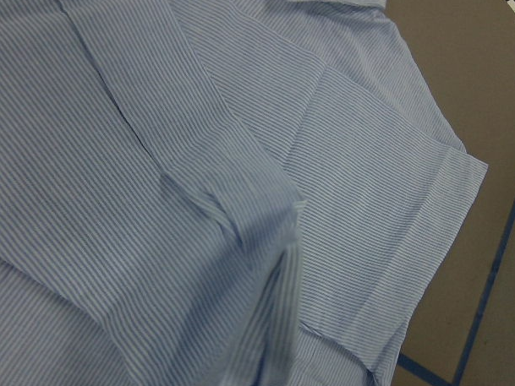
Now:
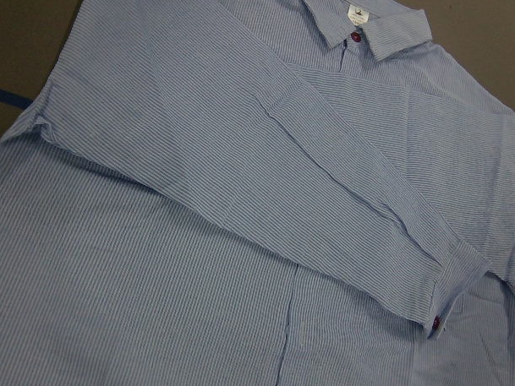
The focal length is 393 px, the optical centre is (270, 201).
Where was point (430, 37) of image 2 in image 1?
[381, 3]
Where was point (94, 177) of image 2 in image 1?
out of view
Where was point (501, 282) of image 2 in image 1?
[366, 372]
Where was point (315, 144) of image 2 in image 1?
[133, 84]
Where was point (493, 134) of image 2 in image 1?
[426, 167]
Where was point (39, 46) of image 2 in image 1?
out of view
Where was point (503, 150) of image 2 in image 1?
[432, 193]
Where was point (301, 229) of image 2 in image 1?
[42, 207]
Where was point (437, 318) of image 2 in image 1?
out of view
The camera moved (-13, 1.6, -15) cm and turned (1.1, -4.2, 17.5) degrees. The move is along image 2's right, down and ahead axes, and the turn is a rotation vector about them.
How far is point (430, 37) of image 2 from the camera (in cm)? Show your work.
Match in image 1: (381, 3)
Lens distortion: small
Corrected for the turn = (381, 3) rotated by (-1.1, 4.2, -17.5) degrees = (346, -20)
Disparity in x = 346 − 430 = -84 px
Pixels from centre = 346 − 270 = 76 px
Depth = (focal length × move right − pixels from centre × move ahead) ÷ disparity = (393 × (-13) − 76 × (-15)) ÷ (-84) = (-5109 − (-1140)) ÷ (-84) = -3969 ÷ (-84) = 47.2 cm
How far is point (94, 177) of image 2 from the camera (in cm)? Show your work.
Match in image 1: out of view, so can't triangulate
Depth ≈ 32.0 cm
